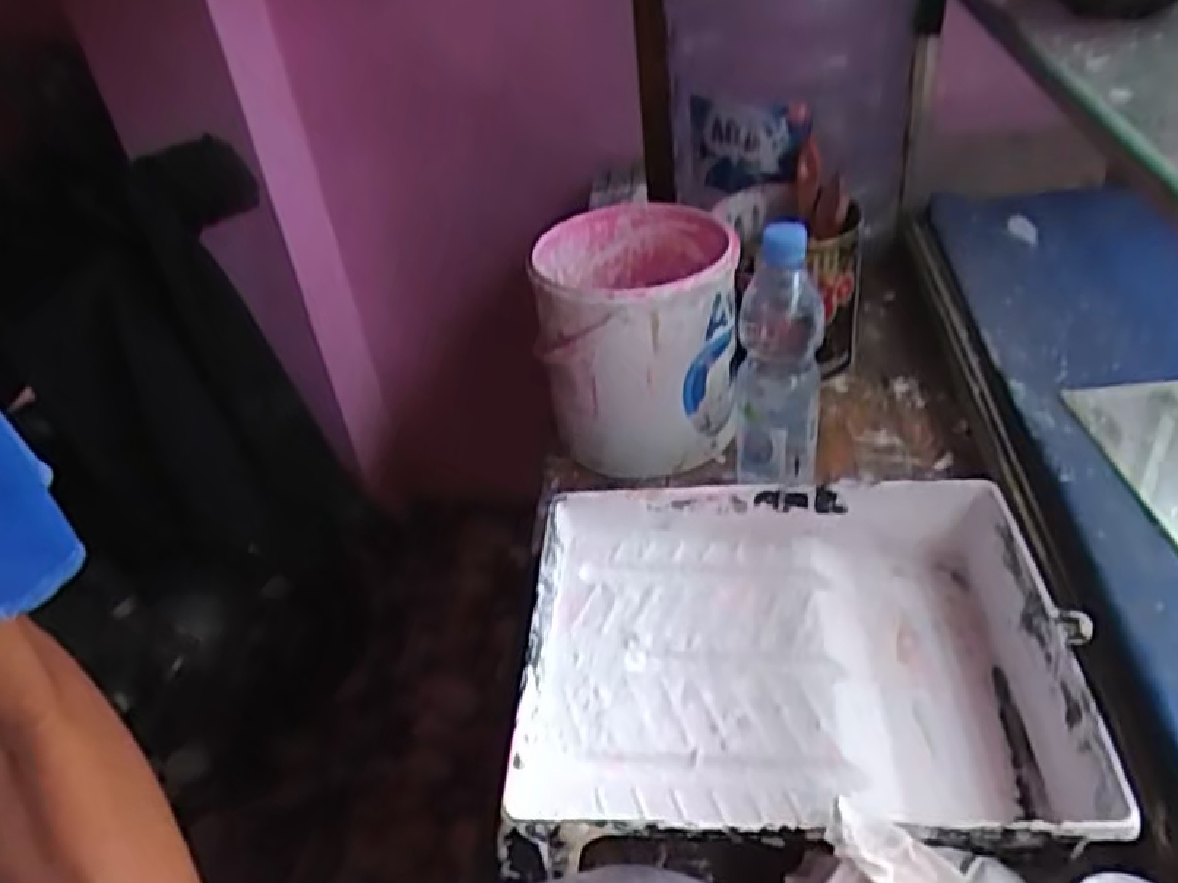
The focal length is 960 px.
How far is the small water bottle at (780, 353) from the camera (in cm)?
77.2
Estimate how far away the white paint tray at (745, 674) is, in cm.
65.2
